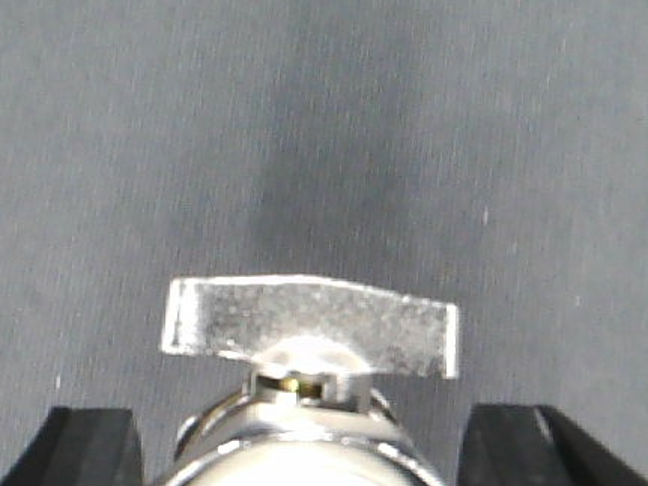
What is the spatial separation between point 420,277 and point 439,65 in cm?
8.8

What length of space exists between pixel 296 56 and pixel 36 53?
0.104 m

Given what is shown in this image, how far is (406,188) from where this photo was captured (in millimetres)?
294

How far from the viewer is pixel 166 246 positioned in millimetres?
283

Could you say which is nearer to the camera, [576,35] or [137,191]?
[137,191]

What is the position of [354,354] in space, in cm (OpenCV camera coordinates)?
(0.5, 1.8, 12.3)

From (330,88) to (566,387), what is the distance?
0.147 metres

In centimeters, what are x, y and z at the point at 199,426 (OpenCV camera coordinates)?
(-2.0, 2.9, 11.7)

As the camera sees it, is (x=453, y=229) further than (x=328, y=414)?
Yes

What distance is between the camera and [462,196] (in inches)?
11.62

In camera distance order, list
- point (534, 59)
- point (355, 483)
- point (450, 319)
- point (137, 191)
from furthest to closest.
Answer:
point (534, 59) > point (137, 191) > point (450, 319) > point (355, 483)

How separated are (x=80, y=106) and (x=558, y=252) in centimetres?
19.5

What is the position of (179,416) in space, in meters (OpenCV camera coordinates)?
(-0.053, 0.064, 0.271)

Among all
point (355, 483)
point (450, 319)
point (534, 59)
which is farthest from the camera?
point (534, 59)

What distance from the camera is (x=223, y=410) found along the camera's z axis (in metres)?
0.114

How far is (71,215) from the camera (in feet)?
0.931

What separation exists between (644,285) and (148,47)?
0.709 feet

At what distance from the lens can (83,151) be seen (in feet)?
0.950

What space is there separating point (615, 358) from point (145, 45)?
22.0 centimetres

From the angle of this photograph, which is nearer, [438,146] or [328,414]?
[328,414]

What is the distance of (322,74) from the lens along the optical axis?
0.302 metres

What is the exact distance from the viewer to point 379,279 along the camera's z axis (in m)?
0.285

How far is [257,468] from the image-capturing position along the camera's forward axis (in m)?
0.092
